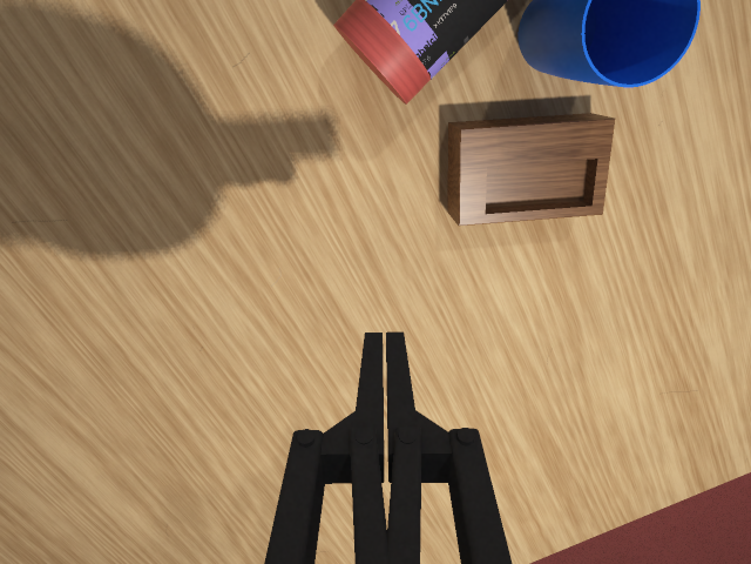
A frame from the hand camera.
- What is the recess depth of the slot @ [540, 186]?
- 1 centimeter
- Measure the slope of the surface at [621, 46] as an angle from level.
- 87°
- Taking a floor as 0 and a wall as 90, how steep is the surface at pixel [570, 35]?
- 90°
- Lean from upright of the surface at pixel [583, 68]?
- 0°
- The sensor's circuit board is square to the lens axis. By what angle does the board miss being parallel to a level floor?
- 24°
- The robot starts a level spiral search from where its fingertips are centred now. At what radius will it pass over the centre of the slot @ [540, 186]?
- 9 centimeters
